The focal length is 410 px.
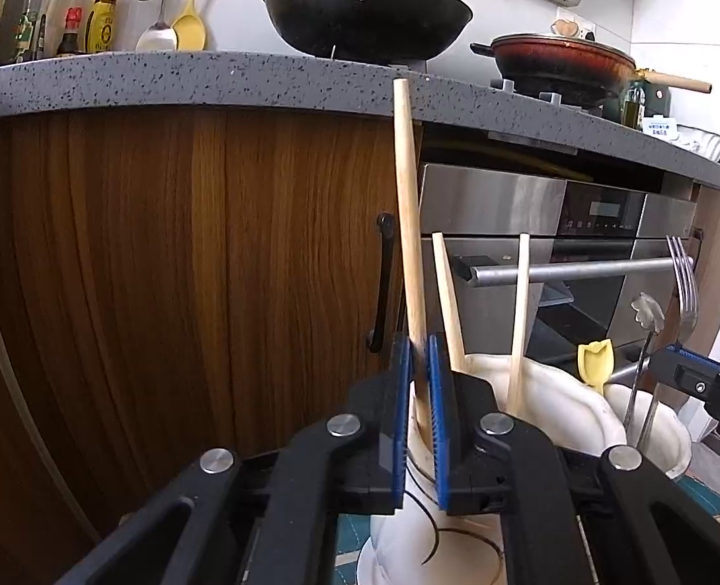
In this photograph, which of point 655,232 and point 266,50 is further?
point 266,50

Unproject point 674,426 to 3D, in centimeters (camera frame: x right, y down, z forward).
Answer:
(16.3, 7.9, 16.2)

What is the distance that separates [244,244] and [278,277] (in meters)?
0.047

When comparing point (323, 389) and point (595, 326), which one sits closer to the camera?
point (323, 389)

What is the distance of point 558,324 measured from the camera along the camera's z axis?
21.56 inches

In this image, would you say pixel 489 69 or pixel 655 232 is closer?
pixel 655 232

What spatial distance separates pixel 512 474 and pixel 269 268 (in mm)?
340

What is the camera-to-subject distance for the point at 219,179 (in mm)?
332

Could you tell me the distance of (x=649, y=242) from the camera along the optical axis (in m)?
0.548

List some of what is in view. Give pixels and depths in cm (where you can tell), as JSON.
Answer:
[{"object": "grey counter", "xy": [158, 86], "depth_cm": 25.9}, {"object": "wooden chopstick", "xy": [407, 225]}, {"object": "cream ceramic holder", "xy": [455, 542], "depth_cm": 11.3}]

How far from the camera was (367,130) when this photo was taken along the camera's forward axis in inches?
13.79

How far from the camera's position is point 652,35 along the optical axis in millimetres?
883

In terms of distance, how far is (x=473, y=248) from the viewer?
440 millimetres

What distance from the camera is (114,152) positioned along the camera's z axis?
0.292m

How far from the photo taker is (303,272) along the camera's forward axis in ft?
1.287

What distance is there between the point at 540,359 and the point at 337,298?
34.7cm

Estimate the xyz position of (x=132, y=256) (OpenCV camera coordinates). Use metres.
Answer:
(-0.213, -0.027, 0.336)

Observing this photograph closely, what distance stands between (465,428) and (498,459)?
1.1cm
